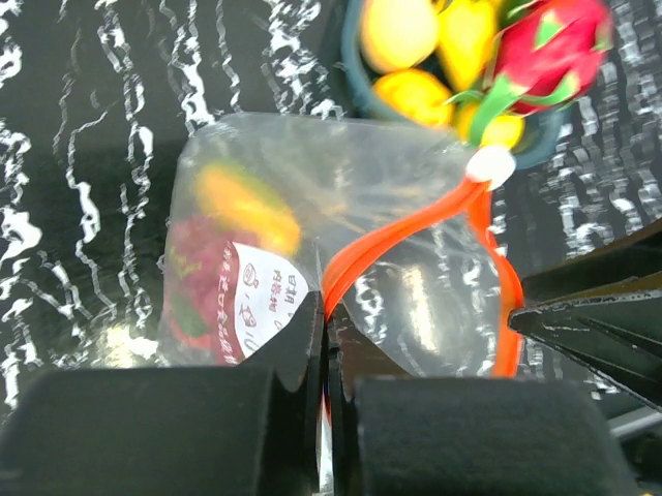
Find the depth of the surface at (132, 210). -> 14.3 inches
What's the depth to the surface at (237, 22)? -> 16.1 inches
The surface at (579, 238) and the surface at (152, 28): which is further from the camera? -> the surface at (579, 238)
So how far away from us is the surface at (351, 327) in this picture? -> 4.3 inches
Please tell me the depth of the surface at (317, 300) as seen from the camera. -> 5.3 inches
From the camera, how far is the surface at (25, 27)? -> 13.9 inches
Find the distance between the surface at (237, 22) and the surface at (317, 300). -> 15.1 inches
